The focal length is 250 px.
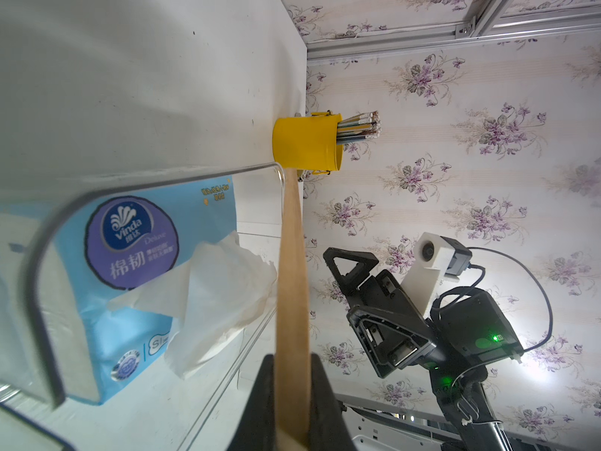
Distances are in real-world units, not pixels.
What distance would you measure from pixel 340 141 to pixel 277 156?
118 mm

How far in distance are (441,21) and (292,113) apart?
40.6cm

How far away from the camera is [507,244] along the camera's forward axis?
2.297 ft

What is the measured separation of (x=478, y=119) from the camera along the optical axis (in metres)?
0.653

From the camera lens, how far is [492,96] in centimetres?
63.4

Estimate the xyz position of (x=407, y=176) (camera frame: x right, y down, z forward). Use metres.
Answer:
(0.302, -0.132, 0.723)

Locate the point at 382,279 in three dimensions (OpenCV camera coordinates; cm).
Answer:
(11.3, 7.0, 35.3)

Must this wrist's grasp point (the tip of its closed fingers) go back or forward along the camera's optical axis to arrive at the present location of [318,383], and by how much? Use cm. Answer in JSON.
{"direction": "back", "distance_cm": 1.9}

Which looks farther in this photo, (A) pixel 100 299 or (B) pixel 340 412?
(A) pixel 100 299

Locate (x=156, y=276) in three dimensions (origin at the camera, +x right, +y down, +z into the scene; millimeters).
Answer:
(-79, 26, 136)

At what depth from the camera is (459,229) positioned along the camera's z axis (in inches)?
28.34

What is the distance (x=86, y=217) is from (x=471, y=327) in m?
0.392

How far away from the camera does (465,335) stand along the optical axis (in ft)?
1.049

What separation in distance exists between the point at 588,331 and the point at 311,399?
1.024 metres

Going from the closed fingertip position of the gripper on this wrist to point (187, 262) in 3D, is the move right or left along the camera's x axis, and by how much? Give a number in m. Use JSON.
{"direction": "left", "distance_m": 0.066}

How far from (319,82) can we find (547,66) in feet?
1.769

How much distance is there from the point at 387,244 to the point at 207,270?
2.272ft

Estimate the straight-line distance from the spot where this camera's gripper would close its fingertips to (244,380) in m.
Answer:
0.366

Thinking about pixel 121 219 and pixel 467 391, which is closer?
pixel 121 219

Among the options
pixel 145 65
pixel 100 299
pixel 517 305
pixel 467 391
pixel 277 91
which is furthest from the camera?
pixel 517 305

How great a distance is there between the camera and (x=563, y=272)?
2.249 feet

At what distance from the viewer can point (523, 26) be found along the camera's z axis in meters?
0.566

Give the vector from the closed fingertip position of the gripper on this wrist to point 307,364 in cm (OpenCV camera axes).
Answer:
(0.4, -1.0, -1.9)

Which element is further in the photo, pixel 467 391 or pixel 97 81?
pixel 467 391

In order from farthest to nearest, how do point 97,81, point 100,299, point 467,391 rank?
point 467,391, point 97,81, point 100,299

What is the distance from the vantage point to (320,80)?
728mm

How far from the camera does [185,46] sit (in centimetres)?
24.1
